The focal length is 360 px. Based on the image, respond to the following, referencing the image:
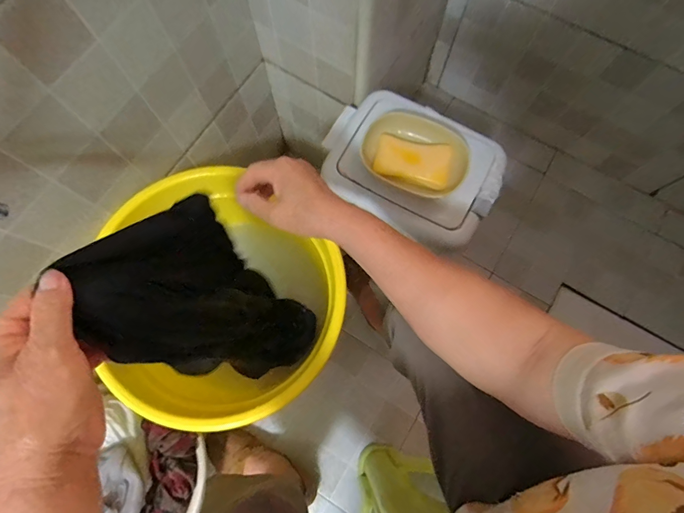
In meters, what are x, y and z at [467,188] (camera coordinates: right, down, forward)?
(0.180, -0.097, 0.520)

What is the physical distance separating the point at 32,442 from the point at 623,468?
1.162 ft

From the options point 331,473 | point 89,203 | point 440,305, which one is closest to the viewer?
point 440,305

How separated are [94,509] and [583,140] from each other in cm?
107.3

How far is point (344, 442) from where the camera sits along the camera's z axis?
2.482ft

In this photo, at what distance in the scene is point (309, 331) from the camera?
25.58 inches

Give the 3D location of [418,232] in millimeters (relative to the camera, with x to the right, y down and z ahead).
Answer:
(111, -36, 527)

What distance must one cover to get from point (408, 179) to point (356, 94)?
0.189m

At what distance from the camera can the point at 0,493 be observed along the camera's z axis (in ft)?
0.630

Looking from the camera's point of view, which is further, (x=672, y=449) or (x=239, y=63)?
(x=239, y=63)

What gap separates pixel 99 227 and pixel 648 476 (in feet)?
2.077

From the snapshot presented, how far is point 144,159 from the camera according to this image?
1.740 feet

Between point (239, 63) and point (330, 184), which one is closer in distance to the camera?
point (330, 184)

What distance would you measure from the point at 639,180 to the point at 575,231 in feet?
0.620

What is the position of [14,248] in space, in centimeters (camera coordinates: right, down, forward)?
(-39.1, -0.9, 43.1)

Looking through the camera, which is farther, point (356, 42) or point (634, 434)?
point (356, 42)

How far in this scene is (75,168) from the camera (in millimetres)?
441

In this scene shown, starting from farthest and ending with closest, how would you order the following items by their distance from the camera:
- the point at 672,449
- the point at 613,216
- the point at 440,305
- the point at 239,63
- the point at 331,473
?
the point at 613,216
the point at 331,473
the point at 239,63
the point at 440,305
the point at 672,449

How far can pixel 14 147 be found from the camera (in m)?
0.370

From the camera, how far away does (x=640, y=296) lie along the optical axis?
878mm

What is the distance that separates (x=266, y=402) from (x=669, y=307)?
956mm

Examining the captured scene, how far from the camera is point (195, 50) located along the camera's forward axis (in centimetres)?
51.1

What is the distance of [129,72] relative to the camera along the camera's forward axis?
43.9cm
